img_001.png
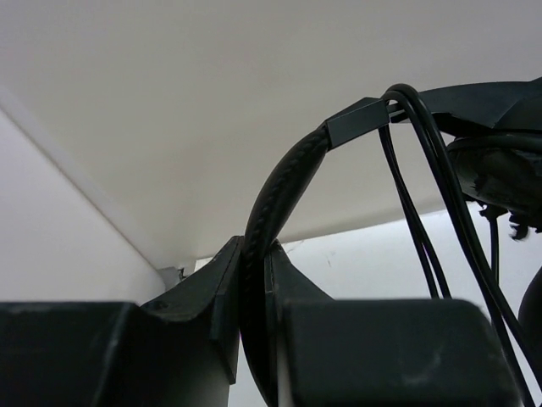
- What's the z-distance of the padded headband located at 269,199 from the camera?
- Estimated at 4.4 inches.
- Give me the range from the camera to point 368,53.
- The camera is 16.8 inches from point 368,53.
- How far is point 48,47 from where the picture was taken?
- It's roughly 16.5 inches from the lens.
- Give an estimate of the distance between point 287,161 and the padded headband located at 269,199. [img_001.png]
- 0.6 inches or so.
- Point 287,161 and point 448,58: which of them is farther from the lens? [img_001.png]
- Farther: point 448,58
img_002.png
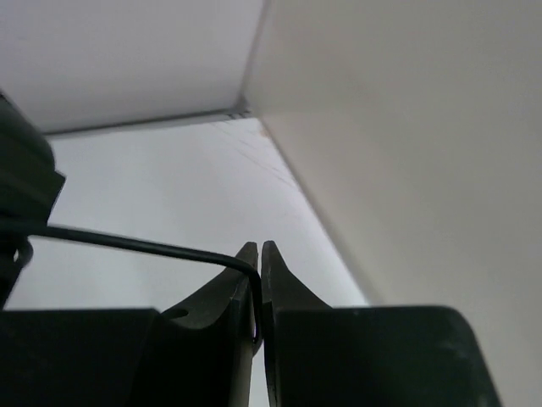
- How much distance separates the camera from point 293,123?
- It's about 29.0 inches away.
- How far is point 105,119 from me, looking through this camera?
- 30.8 inches from the camera.
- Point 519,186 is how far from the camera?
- Somewhere near 15.0 inches.
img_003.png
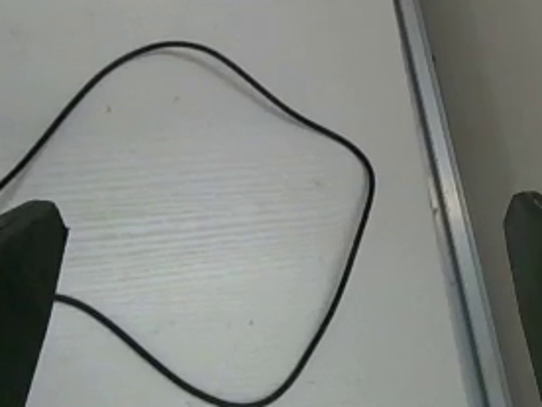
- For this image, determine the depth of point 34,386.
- Depth: 14.7 inches.
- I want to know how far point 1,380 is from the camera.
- 4.9 inches from the camera.
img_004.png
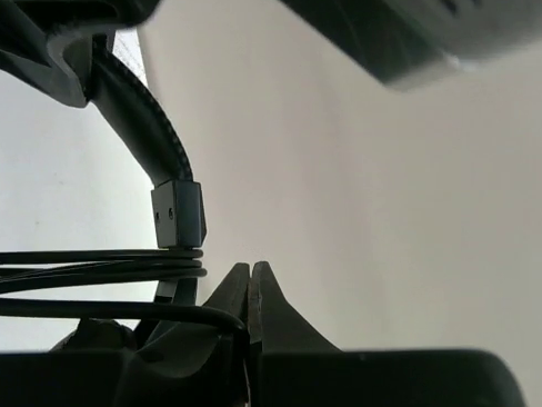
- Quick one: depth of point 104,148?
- 23.1 inches.
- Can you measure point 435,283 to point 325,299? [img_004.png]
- I'd say 5.6 inches.
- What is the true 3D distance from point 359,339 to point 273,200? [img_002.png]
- About 27.0 inches.
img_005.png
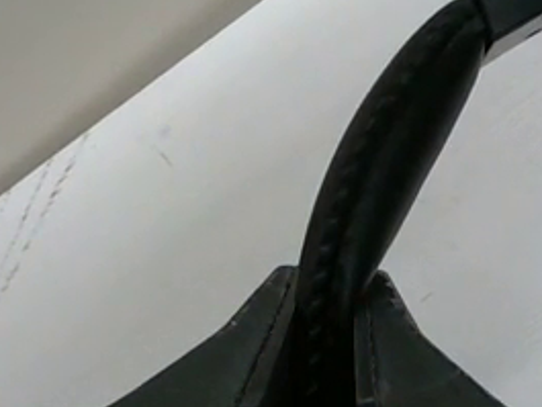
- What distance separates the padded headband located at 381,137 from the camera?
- 4.6 inches.
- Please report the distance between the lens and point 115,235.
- About 24.1 inches from the camera.
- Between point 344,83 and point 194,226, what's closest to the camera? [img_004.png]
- That's point 194,226.
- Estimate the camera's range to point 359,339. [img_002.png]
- I'd estimate 1.3 inches.
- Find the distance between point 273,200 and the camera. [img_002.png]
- About 28.2 inches from the camera.
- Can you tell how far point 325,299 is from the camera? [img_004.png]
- Roughly 22.3 inches from the viewpoint.
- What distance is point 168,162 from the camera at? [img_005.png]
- Depth: 24.2 inches.
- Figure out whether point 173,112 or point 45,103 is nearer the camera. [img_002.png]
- Point 45,103, it seems.
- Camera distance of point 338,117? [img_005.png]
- The depth is 22.3 inches.
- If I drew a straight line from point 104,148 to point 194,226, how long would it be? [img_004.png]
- I get 19.0 inches.
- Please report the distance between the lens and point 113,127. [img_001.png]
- Point 113,127 sits about 19.6 inches away.
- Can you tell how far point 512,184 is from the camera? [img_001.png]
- Looks like 4.8 inches.
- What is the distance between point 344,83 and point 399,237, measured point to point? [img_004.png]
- My estimate is 7.5 inches.
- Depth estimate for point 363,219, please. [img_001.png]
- About 26.1 inches from the camera.
